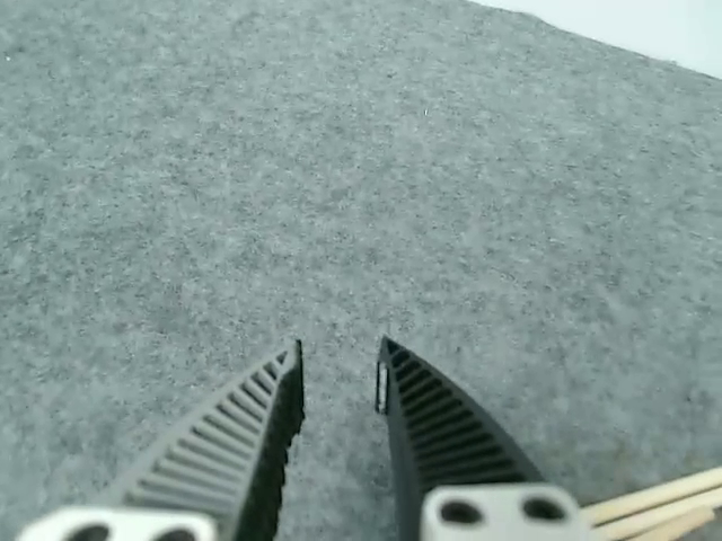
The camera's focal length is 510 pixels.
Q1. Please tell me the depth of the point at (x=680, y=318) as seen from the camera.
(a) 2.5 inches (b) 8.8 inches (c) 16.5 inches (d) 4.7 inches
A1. (b)

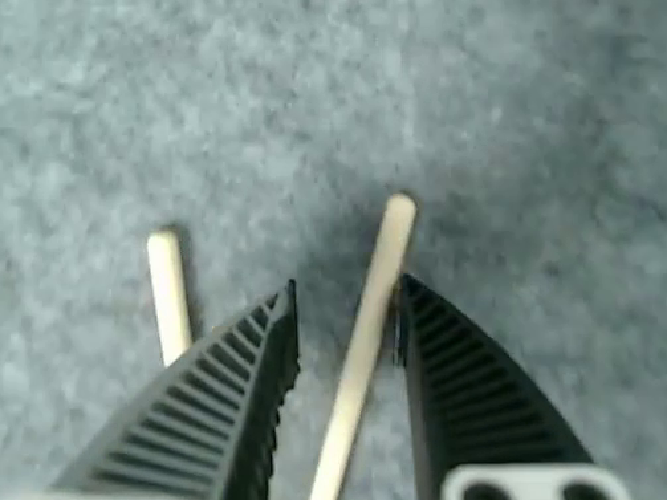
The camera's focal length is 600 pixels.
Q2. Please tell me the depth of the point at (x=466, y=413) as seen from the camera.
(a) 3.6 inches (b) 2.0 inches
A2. (a)

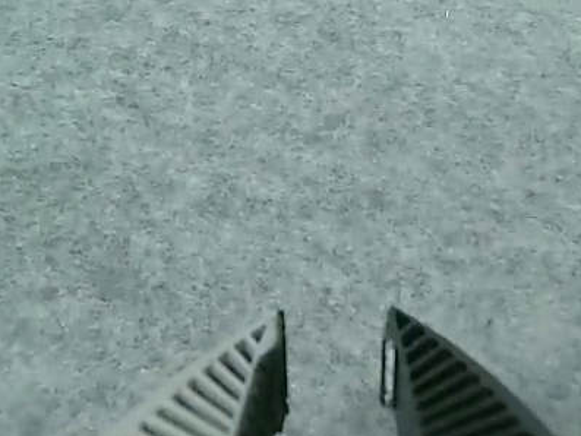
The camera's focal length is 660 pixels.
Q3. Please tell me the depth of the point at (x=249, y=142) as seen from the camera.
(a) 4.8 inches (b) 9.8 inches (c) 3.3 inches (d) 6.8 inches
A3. (b)

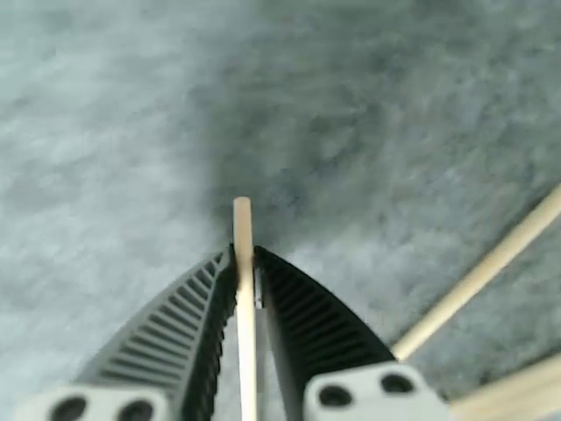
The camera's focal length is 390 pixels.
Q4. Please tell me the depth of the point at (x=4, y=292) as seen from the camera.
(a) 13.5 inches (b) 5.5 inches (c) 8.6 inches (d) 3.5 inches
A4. (b)

